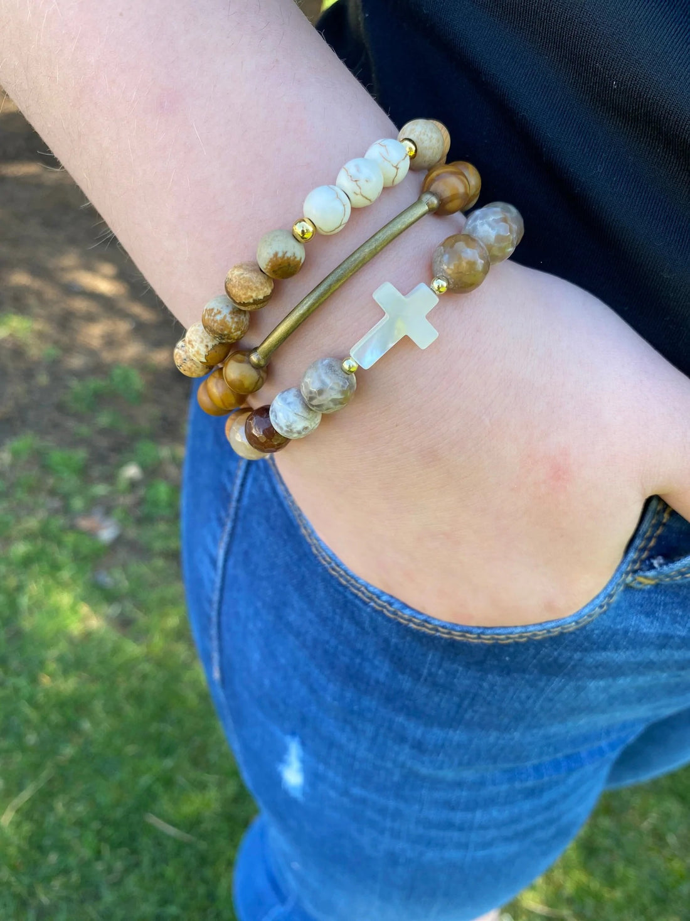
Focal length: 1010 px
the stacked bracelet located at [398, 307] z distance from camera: 17.0 centimeters
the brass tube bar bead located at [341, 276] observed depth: 17.0 centimeters
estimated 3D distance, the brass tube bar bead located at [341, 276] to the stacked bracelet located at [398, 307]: 1.1 centimeters
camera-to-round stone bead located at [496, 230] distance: 17.8 centimeters
